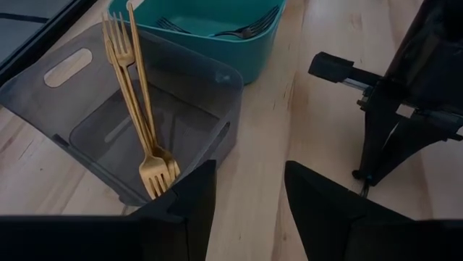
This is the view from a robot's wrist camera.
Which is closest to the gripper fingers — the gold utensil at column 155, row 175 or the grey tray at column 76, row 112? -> gold utensil
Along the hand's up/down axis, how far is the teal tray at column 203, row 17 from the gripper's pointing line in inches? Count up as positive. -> +4.0
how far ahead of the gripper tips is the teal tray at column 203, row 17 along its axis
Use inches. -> 12.1
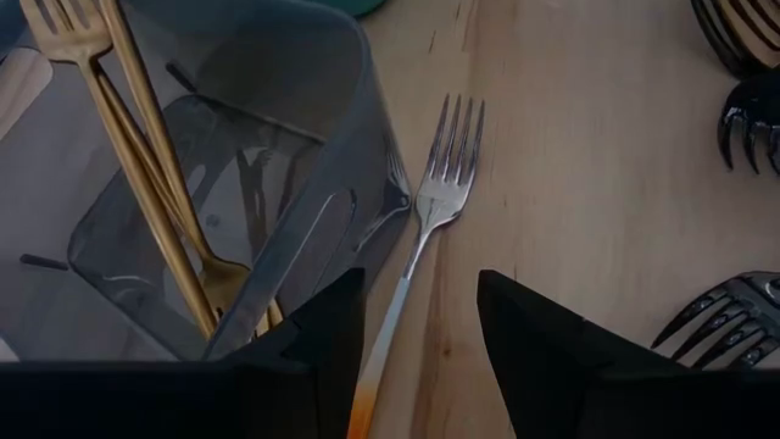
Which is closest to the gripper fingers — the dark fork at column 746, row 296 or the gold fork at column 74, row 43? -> dark fork
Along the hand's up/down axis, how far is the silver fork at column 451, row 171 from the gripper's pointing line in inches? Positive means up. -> +0.7
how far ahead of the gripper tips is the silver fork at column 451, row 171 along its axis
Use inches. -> 2.8
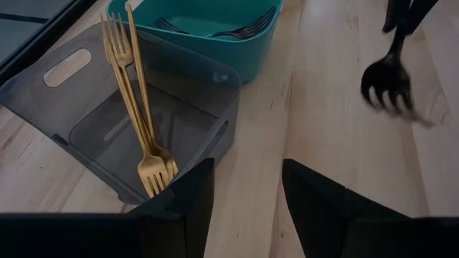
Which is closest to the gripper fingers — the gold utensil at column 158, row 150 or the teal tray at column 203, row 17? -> gold utensil
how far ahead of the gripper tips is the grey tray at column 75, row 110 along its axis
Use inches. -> 6.4
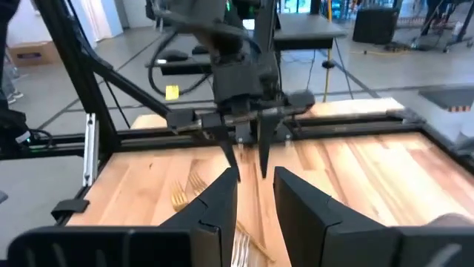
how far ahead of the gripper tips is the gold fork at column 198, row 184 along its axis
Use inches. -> 12.0
